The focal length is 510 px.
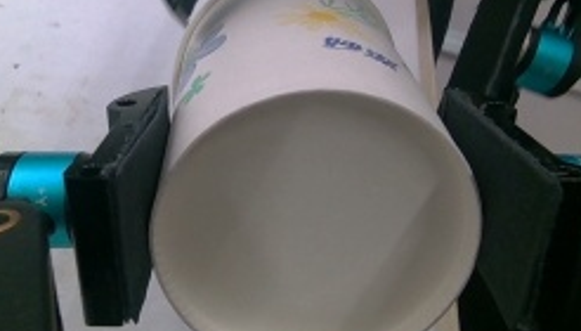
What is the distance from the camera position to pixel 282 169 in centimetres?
7.6

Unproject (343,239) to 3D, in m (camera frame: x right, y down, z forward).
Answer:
(0.008, 0.011, 0.081)

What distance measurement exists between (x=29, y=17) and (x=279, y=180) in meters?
0.229

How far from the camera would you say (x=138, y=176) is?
7.8cm

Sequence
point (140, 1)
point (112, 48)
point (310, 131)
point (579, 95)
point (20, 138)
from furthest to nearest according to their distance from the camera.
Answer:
point (579, 95)
point (140, 1)
point (112, 48)
point (20, 138)
point (310, 131)

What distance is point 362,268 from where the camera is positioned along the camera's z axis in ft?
0.271

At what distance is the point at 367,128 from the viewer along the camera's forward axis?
0.243 ft

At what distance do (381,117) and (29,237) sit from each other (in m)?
0.049

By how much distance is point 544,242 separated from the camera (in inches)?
2.81

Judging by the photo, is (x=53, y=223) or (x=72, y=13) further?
(x=72, y=13)

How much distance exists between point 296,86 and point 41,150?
174 mm

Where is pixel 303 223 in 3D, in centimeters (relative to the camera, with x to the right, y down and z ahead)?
(0.2, 0.9, 7.9)

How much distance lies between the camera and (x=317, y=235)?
8.0 centimetres

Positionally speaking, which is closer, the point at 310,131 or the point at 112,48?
the point at 310,131

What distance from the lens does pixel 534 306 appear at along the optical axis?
7.5cm

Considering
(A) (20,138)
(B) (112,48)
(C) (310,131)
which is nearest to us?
(C) (310,131)

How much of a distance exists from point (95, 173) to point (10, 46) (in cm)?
20.7

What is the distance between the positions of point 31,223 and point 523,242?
67 millimetres

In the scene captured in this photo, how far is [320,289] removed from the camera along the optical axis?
0.084m

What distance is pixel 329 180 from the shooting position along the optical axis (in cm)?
7.7

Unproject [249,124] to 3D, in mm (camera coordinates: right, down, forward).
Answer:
(-6, -6, 74)

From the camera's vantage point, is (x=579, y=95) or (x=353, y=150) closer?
(x=353, y=150)

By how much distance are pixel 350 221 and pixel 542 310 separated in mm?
29
